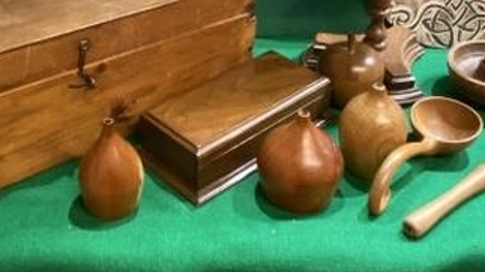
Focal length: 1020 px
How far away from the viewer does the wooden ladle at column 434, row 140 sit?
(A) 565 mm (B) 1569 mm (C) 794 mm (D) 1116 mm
(D) 1116 mm
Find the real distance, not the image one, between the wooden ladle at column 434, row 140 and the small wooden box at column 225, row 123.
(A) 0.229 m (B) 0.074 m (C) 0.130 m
(A) 0.229 m
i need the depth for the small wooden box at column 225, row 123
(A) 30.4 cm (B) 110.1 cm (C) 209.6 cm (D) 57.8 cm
(B) 110.1 cm
